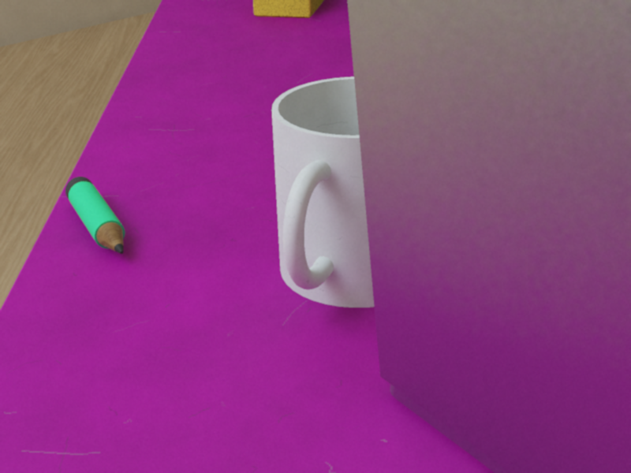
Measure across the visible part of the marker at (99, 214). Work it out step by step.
Actual size ~ 1.7 cm
Edges: (85, 224), (109, 208)
Size in the image = sqrt((109 - 85)**2 + (224 - 208)**2) = 29 px
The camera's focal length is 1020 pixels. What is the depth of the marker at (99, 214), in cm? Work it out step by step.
Distance from the camera = focal length * actual size / size in the image = 1020 * 1.7 / 29 = 59.8 cm
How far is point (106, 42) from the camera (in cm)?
388.6
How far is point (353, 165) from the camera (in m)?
0.481
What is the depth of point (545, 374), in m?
0.351
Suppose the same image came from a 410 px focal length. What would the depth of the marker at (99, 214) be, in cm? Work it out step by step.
Distance from the camera = focal length * actual size / size in the image = 410 * 1.7 / 29 = 24.0 cm
